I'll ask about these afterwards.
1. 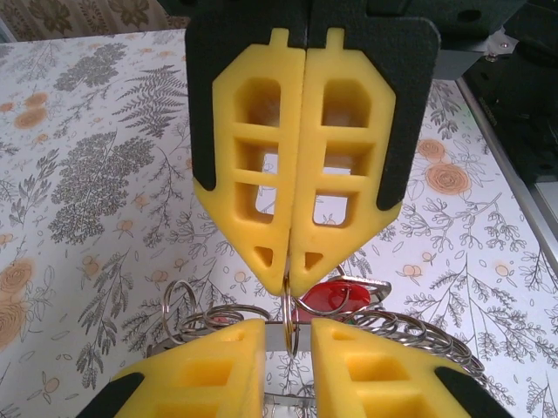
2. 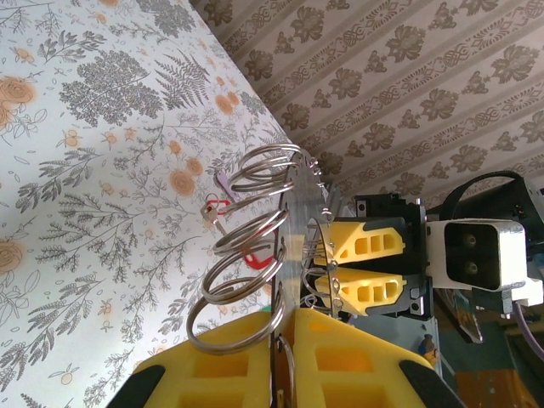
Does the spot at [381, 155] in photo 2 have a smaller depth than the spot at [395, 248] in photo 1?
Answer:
no
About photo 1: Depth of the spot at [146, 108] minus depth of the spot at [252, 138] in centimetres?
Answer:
34.3
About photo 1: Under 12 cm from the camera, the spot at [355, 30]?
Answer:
yes
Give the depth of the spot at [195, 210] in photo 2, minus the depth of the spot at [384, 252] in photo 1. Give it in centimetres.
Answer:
18.0
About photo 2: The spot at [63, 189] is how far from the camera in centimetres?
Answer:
33.1
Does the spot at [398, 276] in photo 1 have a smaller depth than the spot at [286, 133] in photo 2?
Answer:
yes
